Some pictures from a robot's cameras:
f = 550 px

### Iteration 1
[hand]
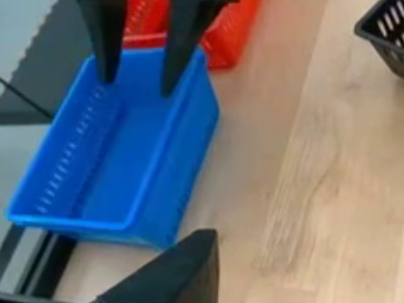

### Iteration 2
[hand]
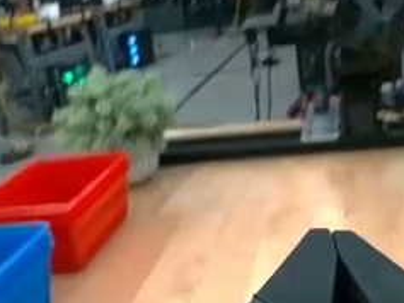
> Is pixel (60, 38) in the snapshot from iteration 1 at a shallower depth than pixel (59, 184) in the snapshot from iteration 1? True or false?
false
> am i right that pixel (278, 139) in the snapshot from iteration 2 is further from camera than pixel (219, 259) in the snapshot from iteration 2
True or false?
true
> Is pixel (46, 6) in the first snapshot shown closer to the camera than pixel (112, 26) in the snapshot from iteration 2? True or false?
true
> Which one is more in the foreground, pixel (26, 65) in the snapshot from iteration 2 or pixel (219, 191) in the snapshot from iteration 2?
pixel (219, 191) in the snapshot from iteration 2
